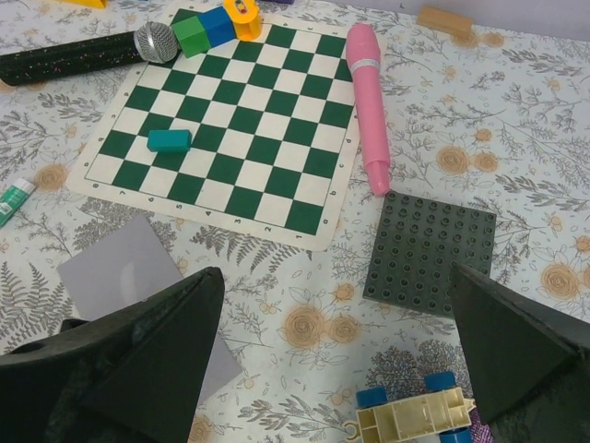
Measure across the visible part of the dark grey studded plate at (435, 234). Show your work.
Actual size ≈ 12.6 cm
Edge pixels: (375, 244), (490, 269)
Size in pixels = √((490 - 375)² + (269 - 244)²) = 118 px
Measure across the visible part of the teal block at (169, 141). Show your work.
Actual size ≈ 5.3 cm
Edge pixels: (147, 141), (191, 141)
Size in pixels = 191 - 147 = 44 px
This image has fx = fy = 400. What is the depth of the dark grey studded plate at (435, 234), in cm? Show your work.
Distance from the camera = focal length × actual size / size in pixels = 400 × 12.6 / 118 = 42.7 cm
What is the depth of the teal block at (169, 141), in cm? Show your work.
Distance from the camera = focal length × actual size / size in pixels = 400 × 5.3 / 44 = 48.2 cm
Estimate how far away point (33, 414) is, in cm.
5.9
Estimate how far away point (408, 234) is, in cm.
44.4
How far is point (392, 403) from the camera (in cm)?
35.0
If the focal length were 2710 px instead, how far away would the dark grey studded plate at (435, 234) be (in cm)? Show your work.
Distance from the camera = focal length × actual size / size in pixels = 2710 × 12.6 / 118 = 289.4 cm
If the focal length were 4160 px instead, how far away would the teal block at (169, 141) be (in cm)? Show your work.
Distance from the camera = focal length × actual size / size in pixels = 4160 × 5.3 / 44 = 501.1 cm
